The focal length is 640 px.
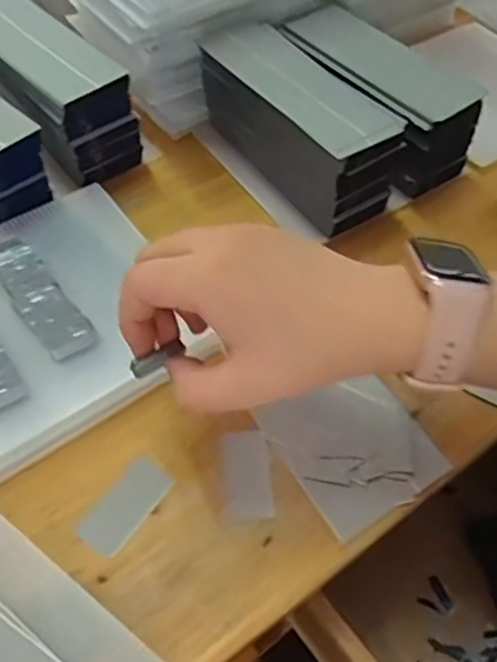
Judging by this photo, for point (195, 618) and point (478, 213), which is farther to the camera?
point (478, 213)

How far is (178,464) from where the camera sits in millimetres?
348

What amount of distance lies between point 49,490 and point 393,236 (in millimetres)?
286

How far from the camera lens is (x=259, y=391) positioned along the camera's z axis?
0.28m

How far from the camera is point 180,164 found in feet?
1.65

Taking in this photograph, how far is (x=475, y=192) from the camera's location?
48.4 cm

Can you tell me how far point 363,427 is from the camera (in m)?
0.36

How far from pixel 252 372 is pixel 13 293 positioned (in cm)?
18.7

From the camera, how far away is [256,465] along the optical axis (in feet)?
1.15

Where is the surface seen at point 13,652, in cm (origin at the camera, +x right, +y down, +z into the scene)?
(-10.4, 14.3, 28.8)

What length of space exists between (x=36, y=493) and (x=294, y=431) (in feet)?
0.47

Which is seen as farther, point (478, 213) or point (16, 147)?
point (478, 213)

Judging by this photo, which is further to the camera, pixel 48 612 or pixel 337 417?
pixel 337 417

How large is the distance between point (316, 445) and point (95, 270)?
0.570 ft

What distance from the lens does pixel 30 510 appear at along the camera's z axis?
0.33 meters

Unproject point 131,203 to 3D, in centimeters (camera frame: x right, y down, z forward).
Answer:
(-8.6, -9.4, 47.4)

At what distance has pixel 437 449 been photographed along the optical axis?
356mm

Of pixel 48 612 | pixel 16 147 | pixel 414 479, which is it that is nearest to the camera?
pixel 48 612

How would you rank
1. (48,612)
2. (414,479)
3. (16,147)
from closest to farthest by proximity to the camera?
(48,612) < (414,479) < (16,147)

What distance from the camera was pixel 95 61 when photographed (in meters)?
0.44

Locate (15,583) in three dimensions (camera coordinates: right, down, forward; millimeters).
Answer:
(-111, 121, 308)

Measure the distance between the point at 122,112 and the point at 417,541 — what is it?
0.39 m

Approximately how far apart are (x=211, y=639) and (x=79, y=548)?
0.08 metres
